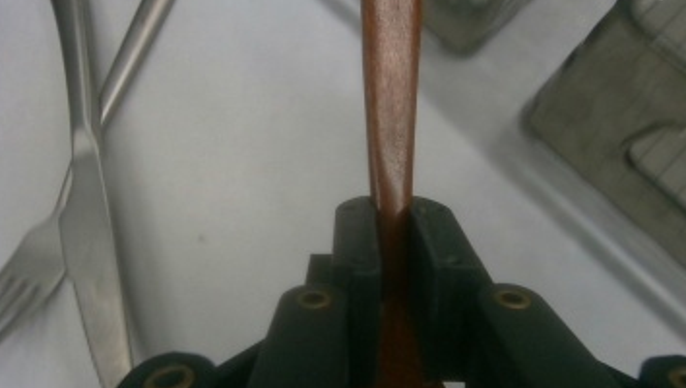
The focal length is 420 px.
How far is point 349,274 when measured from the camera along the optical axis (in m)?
0.07

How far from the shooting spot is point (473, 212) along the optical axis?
0.575 feet

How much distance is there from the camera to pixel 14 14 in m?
0.20

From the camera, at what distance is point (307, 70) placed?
0.624ft

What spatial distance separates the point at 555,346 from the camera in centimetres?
5.6

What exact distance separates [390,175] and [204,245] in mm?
115

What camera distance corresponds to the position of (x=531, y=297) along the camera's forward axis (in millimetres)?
67

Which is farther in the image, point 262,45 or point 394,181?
point 262,45

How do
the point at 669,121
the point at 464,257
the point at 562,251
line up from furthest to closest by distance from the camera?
1. the point at 562,251
2. the point at 669,121
3. the point at 464,257

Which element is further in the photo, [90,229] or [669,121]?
[90,229]

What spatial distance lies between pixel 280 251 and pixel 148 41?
0.11m

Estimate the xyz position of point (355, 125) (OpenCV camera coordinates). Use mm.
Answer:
(6, -30, 184)

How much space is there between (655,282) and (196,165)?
0.647 feet

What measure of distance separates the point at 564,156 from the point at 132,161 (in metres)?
0.18

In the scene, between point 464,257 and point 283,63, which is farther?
point 283,63

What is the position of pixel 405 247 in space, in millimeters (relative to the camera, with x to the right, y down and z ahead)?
(13, 11, 89)

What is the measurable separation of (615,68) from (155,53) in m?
0.18

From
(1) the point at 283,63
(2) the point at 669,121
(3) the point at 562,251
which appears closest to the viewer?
(2) the point at 669,121

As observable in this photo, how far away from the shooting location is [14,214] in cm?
18.2

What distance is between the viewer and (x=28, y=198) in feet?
0.60

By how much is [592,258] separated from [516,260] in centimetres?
3.1

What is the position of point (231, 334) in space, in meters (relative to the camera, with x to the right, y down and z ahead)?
(-0.045, 0.057, 0.169)

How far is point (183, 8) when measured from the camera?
198 millimetres
